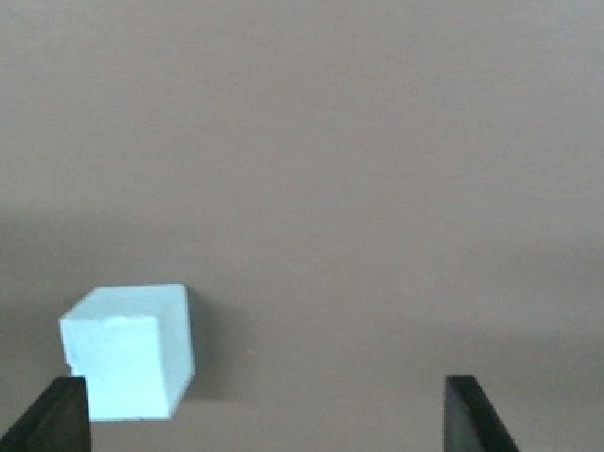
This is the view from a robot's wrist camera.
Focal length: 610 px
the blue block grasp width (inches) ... 3.1
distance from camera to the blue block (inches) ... 13.3
